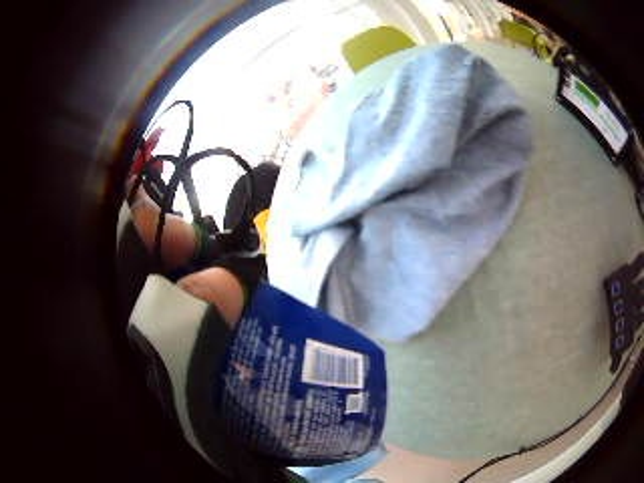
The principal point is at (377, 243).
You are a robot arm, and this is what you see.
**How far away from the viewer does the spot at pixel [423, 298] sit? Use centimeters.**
12 centimeters

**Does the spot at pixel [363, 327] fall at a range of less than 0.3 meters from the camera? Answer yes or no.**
yes

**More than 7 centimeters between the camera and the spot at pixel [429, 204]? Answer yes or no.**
yes

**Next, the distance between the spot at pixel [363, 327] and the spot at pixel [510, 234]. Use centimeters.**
18 centimeters

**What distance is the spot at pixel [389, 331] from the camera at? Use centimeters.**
15 centimeters

